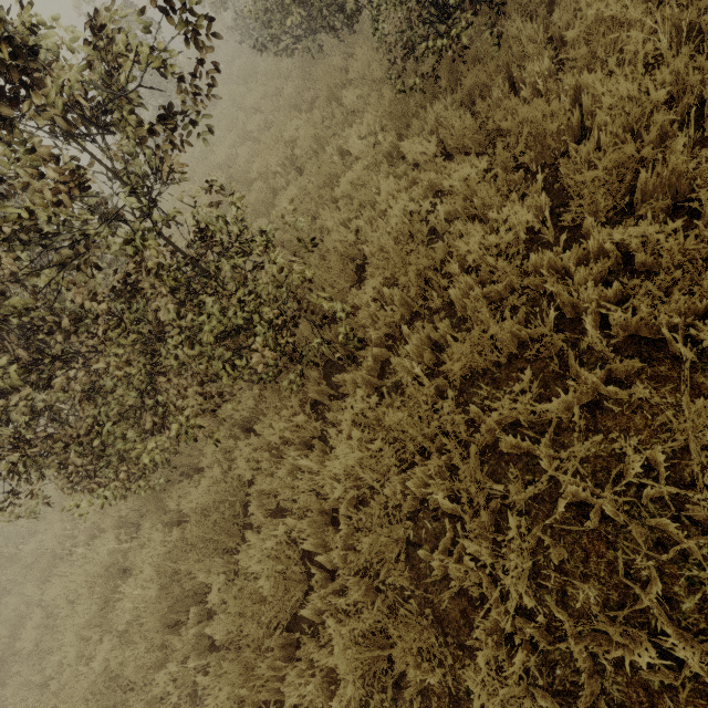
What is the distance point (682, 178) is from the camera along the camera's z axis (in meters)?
2.75

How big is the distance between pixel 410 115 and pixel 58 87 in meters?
4.72

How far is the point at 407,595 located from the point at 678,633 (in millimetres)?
1733

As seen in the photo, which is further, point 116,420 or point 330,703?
point 116,420

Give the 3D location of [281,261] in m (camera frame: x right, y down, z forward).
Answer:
(-0.59, -0.75, 2.89)

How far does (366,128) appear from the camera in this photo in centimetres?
582

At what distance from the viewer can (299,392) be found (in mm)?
4363

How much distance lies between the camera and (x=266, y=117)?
9297mm

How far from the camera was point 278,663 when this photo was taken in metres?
3.10

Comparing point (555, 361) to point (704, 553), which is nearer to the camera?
point (704, 553)

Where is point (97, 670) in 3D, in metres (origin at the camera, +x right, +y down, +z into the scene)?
(-2.96, 3.67, 4.10)

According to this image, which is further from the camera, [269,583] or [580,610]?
[269,583]

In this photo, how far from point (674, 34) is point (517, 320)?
2811 mm

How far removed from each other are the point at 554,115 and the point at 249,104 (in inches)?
369

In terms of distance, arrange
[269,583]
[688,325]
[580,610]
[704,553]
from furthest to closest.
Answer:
[269,583], [688,325], [580,610], [704,553]

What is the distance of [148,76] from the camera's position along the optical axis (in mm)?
12875

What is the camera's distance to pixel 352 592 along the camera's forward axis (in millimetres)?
2578

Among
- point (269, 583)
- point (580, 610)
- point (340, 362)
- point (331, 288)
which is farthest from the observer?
point (331, 288)

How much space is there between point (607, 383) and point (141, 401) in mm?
4005

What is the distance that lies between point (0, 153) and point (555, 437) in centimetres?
387

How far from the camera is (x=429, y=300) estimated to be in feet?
12.6

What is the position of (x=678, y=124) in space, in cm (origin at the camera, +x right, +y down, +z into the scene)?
(284, -201, 310)

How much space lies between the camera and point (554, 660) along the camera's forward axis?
7.45 ft
